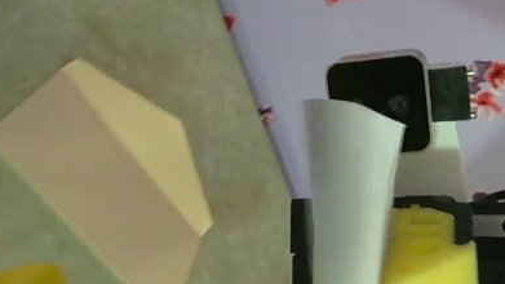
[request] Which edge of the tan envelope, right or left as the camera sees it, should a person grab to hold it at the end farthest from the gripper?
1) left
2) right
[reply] 1
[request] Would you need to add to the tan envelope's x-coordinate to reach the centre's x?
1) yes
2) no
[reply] 1
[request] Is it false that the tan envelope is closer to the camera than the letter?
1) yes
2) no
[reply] 1
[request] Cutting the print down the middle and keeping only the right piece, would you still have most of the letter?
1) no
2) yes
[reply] 2
